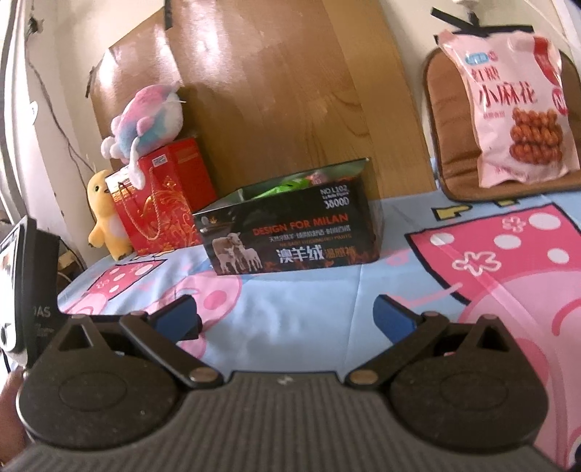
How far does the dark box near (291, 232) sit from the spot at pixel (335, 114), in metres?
They're about 0.259 metres apart.

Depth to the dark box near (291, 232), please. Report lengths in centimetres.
Roughly 26.1 centimetres from the viewpoint.

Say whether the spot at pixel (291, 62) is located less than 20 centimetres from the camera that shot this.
No

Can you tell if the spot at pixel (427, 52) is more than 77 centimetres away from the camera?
No

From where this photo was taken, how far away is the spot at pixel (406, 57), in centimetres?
Roughly 33.2 centimetres from the viewpoint.

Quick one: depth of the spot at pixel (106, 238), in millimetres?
551 millimetres or so.

